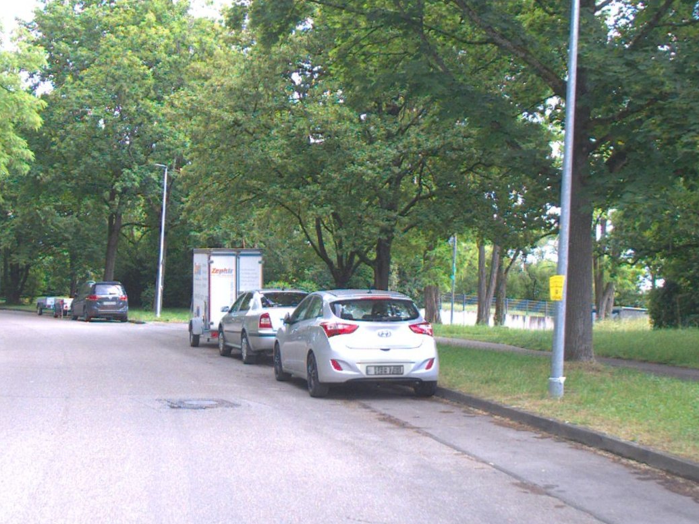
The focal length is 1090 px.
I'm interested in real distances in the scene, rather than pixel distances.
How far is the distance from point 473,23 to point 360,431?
24.7ft

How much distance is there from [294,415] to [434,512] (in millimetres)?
5766

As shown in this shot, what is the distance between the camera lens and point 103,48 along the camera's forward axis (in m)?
45.4

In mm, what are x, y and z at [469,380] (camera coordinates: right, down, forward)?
(1715, 1624, 15906)

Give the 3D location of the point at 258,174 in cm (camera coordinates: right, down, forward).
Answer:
(-240, -222, 2875)

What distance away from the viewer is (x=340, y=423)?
1258cm

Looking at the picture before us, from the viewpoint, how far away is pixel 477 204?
30263 mm

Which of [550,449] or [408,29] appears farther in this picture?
[408,29]

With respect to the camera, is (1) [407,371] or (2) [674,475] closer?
(2) [674,475]

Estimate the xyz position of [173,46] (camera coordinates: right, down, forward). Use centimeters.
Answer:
(-782, -911, 4799)

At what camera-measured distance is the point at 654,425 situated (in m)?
11.1

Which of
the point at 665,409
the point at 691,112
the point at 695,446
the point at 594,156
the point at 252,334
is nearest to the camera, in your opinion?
the point at 695,446

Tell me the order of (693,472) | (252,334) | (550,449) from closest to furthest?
1. (693,472)
2. (550,449)
3. (252,334)

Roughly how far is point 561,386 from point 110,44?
3456cm

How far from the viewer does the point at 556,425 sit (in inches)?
470

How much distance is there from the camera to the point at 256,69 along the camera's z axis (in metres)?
24.3

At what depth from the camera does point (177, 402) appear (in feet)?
46.8

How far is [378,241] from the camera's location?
29.0 m

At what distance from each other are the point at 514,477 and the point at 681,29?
360 inches

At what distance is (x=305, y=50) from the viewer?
79.4 feet

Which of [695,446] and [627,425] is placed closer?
[695,446]

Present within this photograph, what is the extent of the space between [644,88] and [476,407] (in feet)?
15.4

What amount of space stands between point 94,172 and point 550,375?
35021 mm
